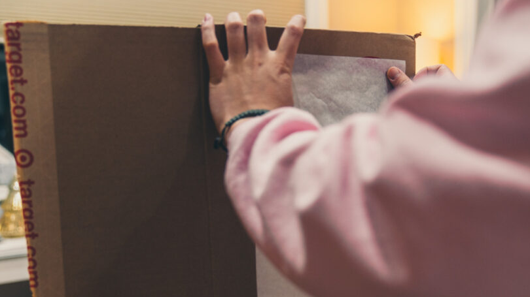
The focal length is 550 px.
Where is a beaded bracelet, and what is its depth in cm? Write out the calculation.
Location: (230, 123)
Endpoints: (214, 144), (262, 108)
Span in pixels = √((262 − 214)² + (144 − 108)²) = 60 px
Actual span ≈ 6.6 cm
Depth = focal length × actual span ÷ span in pixels = 550 × 6.6 ÷ 60 = 60.5 cm
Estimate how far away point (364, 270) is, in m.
0.407
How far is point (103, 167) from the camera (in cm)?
59.2
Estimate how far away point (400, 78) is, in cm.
69.5
